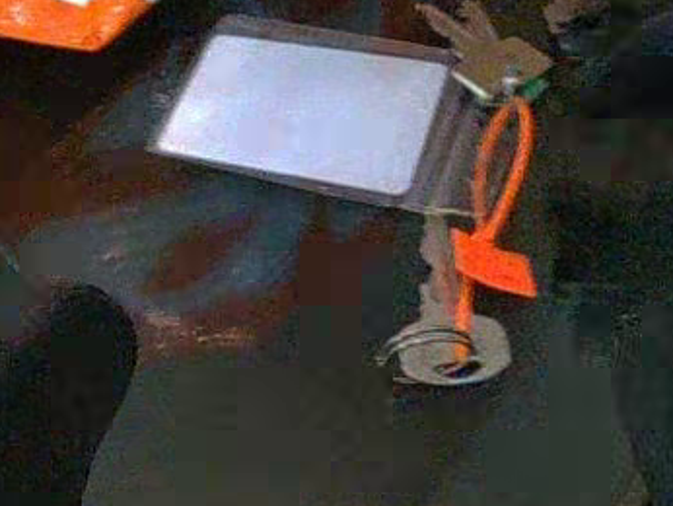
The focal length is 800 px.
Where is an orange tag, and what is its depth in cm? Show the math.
Pixel: (500, 269)
Edge pixels: (454, 251), (536, 283)
Apparent size = √((536 − 454)² + (283 − 251)²) = 88 px
Real size ≈ 2.4 cm
Distance from the camera = focal length × real size / apparent size = 800 × 2.4 / 88 = 21.8 cm
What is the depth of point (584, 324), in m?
0.207
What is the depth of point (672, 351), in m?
0.088
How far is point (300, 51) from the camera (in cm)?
26.2
